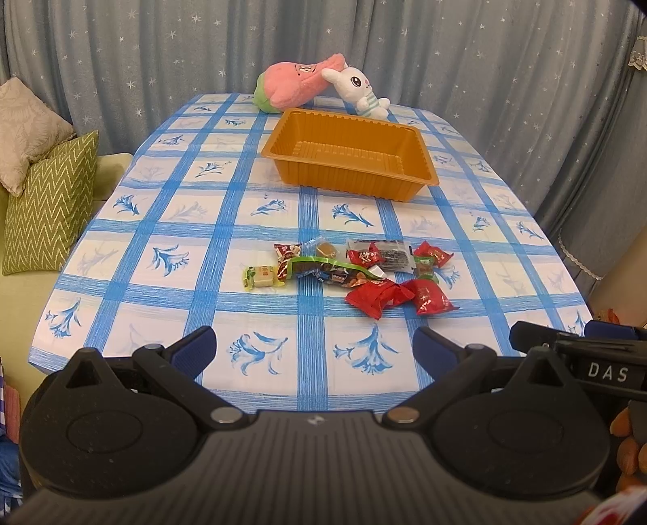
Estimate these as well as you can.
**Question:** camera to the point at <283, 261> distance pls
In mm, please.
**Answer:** The camera is 350 mm from the point at <283, 261>.

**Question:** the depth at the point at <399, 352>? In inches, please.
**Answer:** Roughly 11.5 in from the viewpoint.

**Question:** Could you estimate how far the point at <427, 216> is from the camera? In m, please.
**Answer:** The camera is 0.467 m from the point at <427, 216>.

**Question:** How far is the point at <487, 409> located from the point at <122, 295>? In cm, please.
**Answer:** They're about 36.7 cm apart.

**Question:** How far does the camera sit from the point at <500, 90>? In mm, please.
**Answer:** It's about 880 mm away.

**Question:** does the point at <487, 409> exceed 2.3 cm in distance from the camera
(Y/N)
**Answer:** Y.

